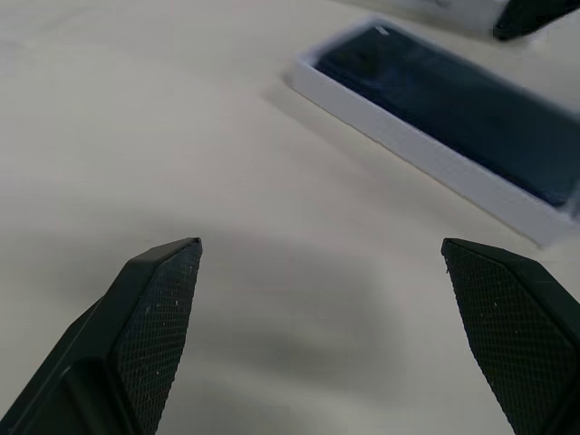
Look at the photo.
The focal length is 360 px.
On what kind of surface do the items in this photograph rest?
A plain, pale, smooth surface
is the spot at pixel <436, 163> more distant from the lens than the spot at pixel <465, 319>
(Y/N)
Y.
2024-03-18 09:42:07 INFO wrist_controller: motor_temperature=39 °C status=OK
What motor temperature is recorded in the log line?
The recorded motor temperature is 39 °C.
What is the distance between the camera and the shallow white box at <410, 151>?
About 7.5 in from the camera.
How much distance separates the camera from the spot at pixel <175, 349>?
Somewhere near 3.2 in.
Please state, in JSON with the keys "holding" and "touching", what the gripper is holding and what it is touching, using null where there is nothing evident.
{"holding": null, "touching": null}
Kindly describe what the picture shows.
Two black, textured gripper fingers stand open above a pale surface, with a blurred, shallow white box that has a dark top lying beyond them at the upper right.
